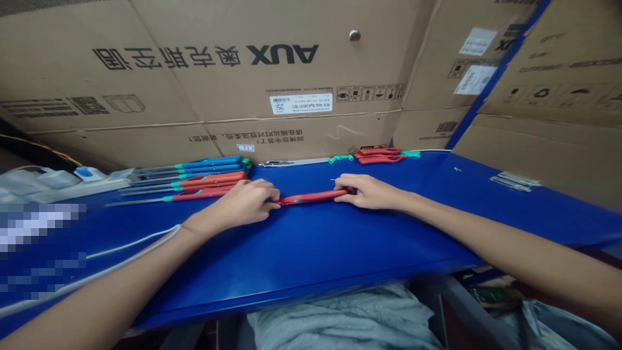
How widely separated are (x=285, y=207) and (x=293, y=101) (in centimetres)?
31.4

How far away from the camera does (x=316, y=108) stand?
0.38m

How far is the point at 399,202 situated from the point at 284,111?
0.35 m

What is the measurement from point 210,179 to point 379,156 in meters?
0.46

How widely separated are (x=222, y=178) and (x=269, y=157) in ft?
0.50

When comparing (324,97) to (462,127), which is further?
(462,127)

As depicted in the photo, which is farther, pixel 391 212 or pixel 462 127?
pixel 462 127

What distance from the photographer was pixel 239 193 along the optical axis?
0.25 meters

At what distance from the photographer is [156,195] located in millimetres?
381

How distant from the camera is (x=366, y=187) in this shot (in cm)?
25.2

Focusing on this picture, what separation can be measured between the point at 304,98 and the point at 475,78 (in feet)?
1.44

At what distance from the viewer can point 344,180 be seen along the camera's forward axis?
0.27 metres

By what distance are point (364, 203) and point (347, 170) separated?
0.24m

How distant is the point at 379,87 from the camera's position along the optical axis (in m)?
0.36

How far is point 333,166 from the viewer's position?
47.8 cm

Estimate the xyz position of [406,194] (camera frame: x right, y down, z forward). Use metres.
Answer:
(0.152, 0.041, 0.243)

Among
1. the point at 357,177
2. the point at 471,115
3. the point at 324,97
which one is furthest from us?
the point at 471,115

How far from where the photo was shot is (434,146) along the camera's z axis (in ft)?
1.76

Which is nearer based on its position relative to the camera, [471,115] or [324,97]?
[324,97]

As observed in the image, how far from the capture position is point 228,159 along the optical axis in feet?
1.27

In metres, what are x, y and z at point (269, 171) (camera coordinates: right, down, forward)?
(-0.123, -0.014, 0.472)

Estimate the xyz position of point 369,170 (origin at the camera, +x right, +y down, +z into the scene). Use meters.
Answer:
(0.181, -0.019, 0.473)

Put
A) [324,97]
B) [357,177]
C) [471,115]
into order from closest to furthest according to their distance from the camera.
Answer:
[357,177] < [324,97] < [471,115]
